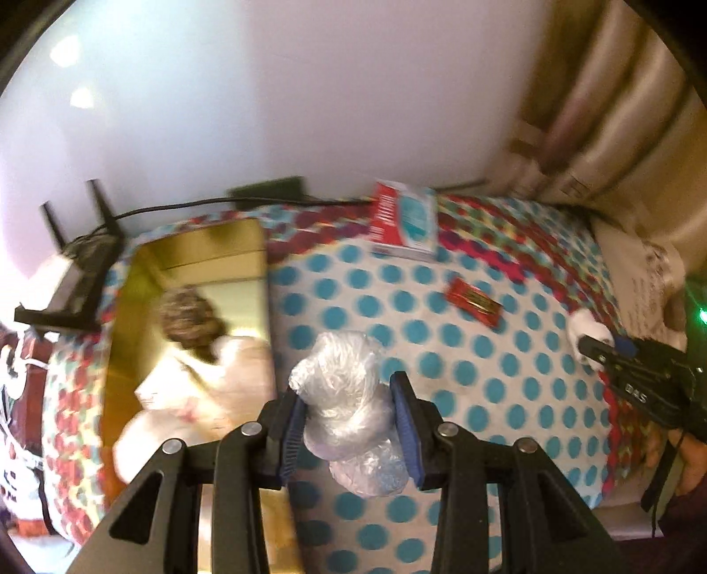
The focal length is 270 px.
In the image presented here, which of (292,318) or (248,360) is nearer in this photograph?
(248,360)

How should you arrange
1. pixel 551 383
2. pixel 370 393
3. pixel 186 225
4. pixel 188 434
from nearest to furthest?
pixel 370 393, pixel 188 434, pixel 551 383, pixel 186 225

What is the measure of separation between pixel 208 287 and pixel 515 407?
0.323 metres

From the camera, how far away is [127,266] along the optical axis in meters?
0.264

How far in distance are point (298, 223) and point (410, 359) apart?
0.198 meters

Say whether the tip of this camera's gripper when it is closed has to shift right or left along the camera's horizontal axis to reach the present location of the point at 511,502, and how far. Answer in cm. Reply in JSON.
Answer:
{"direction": "right", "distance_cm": 4.5}

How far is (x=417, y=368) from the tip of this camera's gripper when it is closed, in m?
0.110

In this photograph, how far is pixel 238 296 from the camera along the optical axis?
0.823ft

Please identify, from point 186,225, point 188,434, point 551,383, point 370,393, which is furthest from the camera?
point 186,225

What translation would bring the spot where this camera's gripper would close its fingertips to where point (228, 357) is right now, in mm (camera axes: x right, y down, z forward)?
(-83, 2, 43)

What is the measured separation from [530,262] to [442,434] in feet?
1.023

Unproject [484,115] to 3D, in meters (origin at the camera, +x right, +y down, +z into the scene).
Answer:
(0.171, -0.241, 0.250)

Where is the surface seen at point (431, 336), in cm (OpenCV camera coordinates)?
(7.4, 2.9, 23.7)

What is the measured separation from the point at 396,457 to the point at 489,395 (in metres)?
0.152

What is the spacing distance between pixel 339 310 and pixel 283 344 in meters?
0.060

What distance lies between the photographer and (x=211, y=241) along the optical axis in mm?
247

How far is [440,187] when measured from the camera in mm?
341

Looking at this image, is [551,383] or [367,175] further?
[367,175]

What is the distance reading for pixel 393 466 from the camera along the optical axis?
3.83 inches

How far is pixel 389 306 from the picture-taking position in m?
0.252

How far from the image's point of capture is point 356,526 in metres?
0.154

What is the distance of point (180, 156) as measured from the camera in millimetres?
245

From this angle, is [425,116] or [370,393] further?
[425,116]

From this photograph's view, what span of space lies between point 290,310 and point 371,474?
0.176m

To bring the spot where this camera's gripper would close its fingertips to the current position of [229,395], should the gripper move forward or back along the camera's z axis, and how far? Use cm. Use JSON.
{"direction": "forward", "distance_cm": 3.7}

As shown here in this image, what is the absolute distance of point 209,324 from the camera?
7.77 inches

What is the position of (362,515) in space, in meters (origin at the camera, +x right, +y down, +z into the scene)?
(0.010, 0.159, 0.159)
